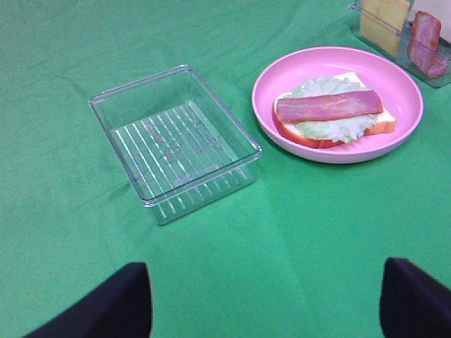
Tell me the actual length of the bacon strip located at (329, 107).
Probably 12.9 cm.

